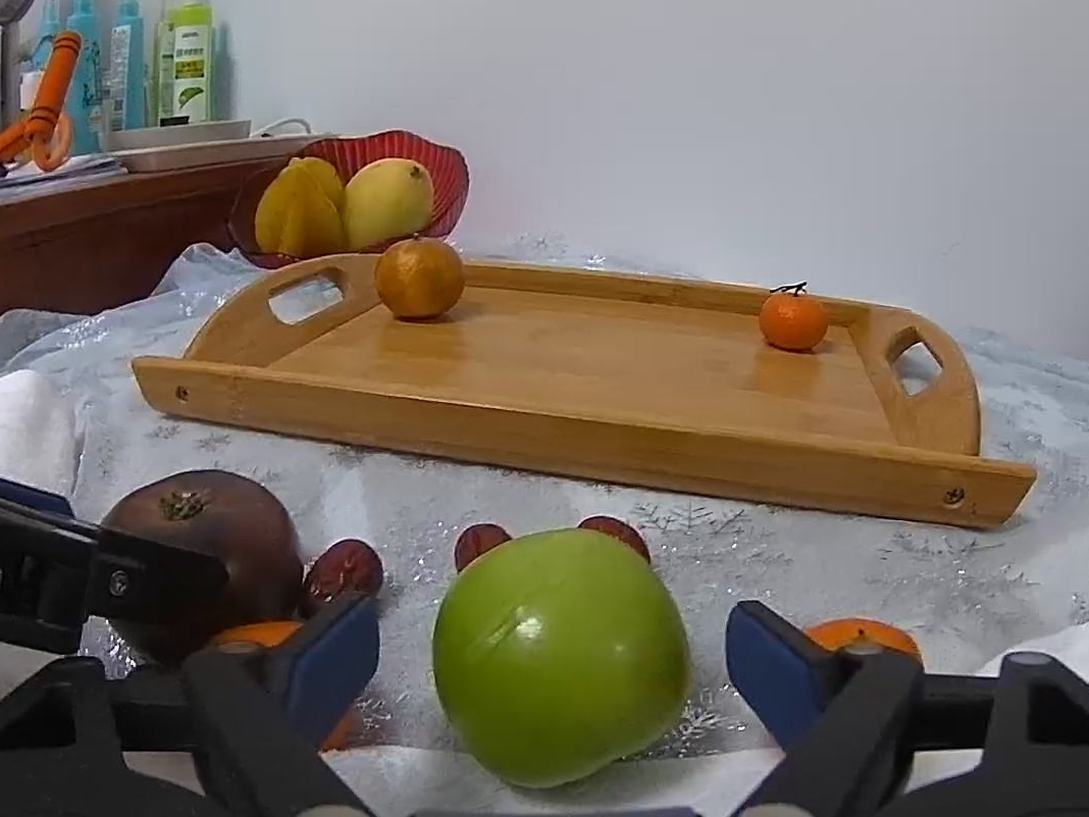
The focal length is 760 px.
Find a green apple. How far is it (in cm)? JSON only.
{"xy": [563, 658], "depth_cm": 13.9}
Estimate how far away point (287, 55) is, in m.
0.834
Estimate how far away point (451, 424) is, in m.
0.281
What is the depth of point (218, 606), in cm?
17.2
